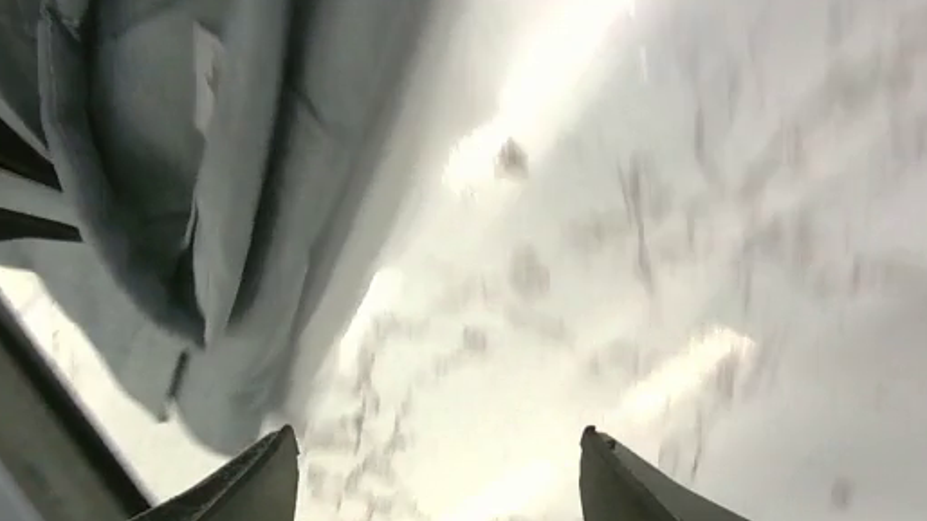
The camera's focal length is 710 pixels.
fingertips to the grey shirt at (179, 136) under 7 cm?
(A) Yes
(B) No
B
